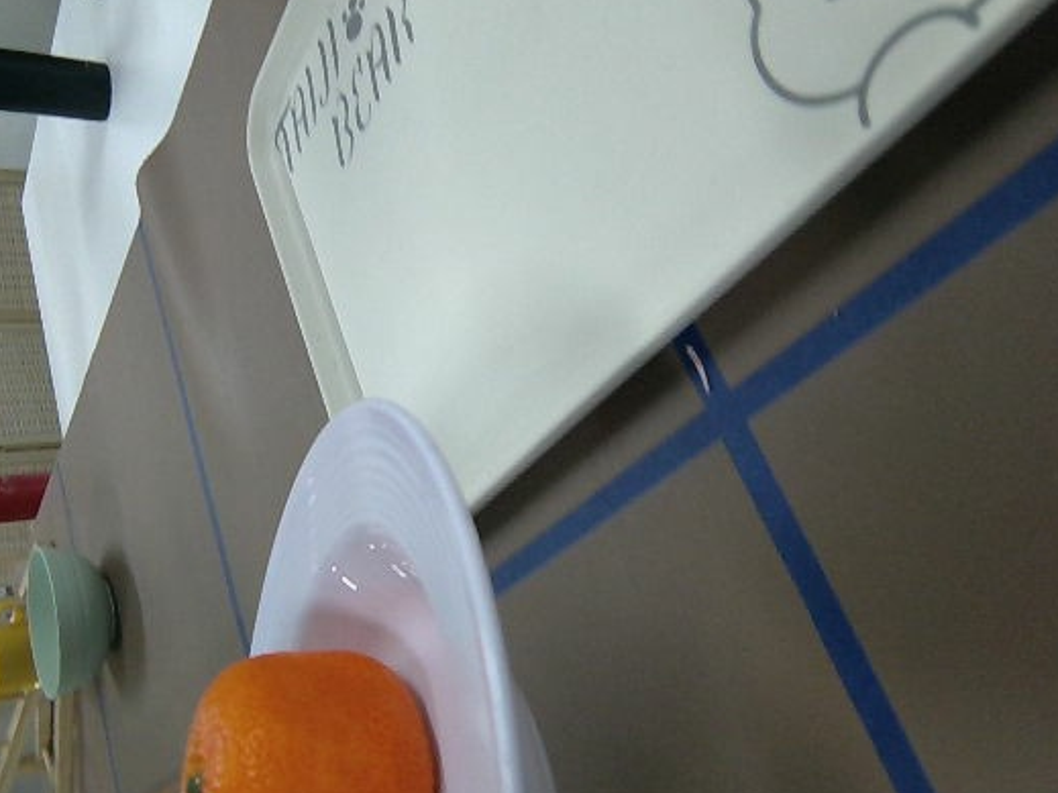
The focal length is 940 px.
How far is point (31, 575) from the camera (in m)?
0.895
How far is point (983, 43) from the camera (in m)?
0.203
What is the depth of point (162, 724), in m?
0.753
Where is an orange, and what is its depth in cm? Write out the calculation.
Position in the image: (308, 779)
Endpoints: (182, 777), (437, 777)
Size in the image = 437 - 182 = 255 px
Real size ≈ 5.0 cm
Distance = focal length * real size / size in the image = 940 * 5.0 / 255 = 18.4 cm
